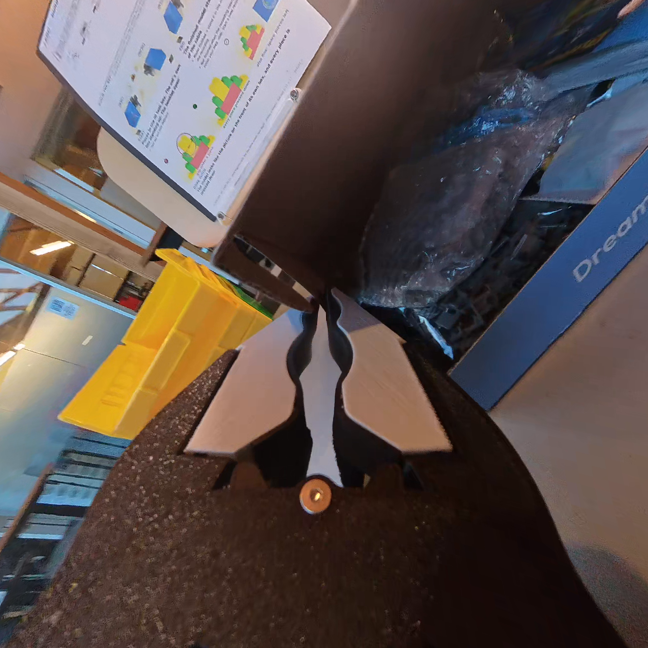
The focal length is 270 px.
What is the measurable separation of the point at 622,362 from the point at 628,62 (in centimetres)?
15.4

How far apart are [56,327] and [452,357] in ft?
15.480

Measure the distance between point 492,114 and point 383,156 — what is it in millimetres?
71

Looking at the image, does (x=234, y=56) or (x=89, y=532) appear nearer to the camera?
(x=89, y=532)

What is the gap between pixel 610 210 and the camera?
129mm

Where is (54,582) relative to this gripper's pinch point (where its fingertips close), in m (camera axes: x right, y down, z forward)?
(-0.045, 0.057, -0.108)

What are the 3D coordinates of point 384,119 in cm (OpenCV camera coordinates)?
(3.5, -11.6, 15.5)

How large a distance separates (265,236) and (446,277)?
10.9cm

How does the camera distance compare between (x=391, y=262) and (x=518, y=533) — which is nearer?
(x=518, y=533)

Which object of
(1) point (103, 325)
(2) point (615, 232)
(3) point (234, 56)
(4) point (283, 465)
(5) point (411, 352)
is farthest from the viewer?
(1) point (103, 325)

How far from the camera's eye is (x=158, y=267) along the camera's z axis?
7.622 feet

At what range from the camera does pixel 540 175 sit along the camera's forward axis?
15.9 centimetres

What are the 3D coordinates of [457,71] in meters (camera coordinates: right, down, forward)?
(0.094, -0.178, 0.192)

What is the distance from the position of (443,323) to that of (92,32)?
2.064ft

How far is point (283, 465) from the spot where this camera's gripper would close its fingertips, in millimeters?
182

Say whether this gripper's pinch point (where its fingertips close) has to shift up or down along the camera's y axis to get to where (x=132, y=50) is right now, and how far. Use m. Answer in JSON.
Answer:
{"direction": "up", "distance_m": 0.364}

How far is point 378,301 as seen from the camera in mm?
202

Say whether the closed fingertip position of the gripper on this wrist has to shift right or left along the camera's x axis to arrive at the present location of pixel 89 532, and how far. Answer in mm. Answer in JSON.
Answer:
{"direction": "left", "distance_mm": 44}

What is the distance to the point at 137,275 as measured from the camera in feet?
15.065

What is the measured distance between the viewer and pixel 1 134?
259.9 centimetres

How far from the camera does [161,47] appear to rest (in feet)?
1.204

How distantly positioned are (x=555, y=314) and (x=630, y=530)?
97 mm

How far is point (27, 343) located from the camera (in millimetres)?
3370

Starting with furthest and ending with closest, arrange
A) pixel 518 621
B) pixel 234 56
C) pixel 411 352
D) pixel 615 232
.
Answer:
pixel 234 56
pixel 615 232
pixel 411 352
pixel 518 621

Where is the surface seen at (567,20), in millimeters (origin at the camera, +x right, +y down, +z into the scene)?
(161, -201, 180)

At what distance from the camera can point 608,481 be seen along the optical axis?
0.121 m

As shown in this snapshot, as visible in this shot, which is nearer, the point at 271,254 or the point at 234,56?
the point at 271,254
